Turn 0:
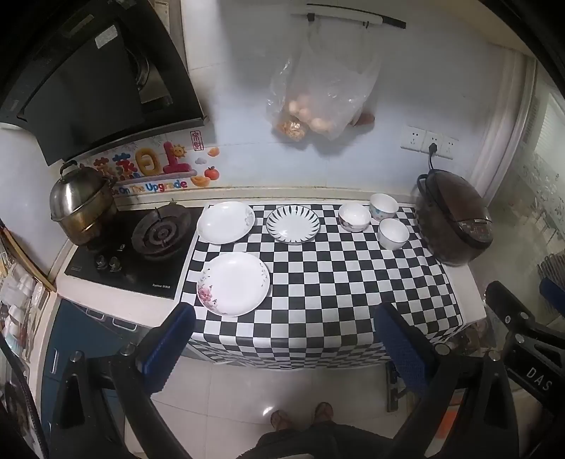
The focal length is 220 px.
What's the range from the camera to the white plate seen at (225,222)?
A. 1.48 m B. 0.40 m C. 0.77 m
C
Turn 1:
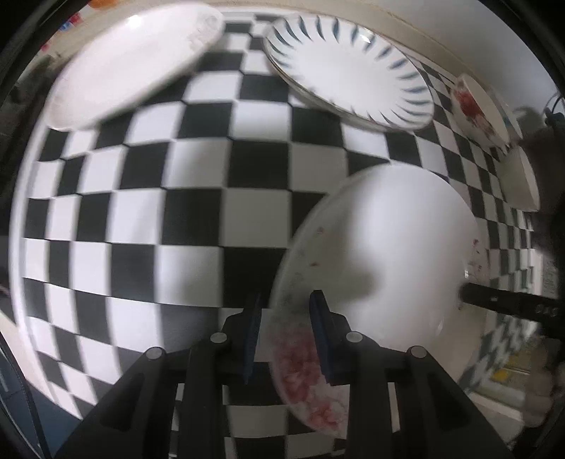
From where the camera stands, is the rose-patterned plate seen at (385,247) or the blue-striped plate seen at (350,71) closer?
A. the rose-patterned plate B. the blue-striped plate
A
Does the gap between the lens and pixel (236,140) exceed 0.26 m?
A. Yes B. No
B
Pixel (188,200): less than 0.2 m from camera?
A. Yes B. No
A
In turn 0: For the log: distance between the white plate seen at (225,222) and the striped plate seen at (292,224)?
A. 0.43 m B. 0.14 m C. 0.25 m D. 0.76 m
C
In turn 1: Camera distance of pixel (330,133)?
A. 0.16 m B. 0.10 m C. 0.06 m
A
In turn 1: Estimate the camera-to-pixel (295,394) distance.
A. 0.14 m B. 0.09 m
B
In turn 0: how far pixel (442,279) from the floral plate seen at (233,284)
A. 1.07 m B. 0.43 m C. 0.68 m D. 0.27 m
C
